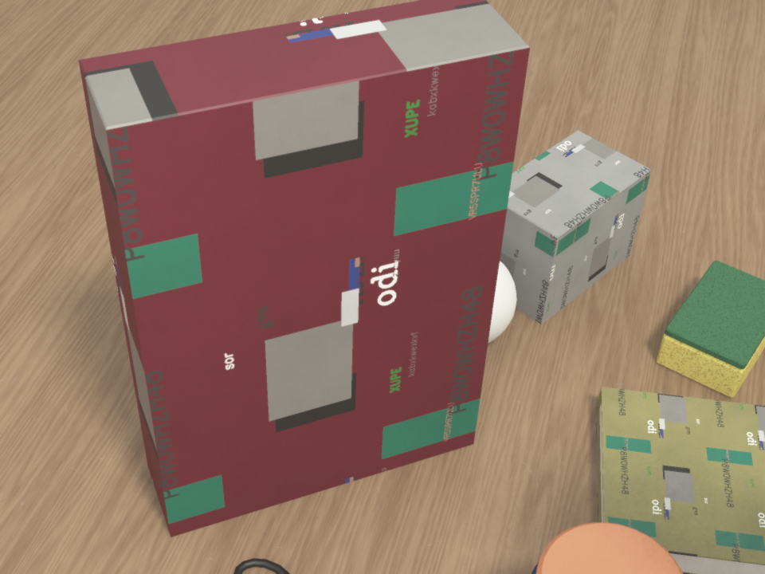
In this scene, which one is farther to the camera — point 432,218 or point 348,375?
point 348,375

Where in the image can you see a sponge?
[717, 329]

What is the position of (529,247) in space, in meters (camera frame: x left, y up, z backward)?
(-0.098, 0.026, -0.757)

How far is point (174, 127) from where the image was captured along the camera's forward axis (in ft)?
1.537

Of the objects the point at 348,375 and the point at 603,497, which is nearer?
the point at 348,375

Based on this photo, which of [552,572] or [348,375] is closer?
[552,572]

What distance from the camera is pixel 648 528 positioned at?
0.643m

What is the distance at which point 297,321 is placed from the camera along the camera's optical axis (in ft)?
1.881

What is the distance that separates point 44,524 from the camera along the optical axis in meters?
0.655

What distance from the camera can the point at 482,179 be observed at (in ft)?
1.831

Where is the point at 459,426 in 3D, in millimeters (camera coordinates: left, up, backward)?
(-47, -85, -689)

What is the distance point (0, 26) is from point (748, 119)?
681 mm

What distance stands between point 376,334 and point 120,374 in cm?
21.9

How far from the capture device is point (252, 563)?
0.635 meters

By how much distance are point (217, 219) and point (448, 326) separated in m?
0.166

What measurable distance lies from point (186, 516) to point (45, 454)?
0.362ft

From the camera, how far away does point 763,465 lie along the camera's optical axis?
67.9cm

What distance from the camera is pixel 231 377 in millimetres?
582
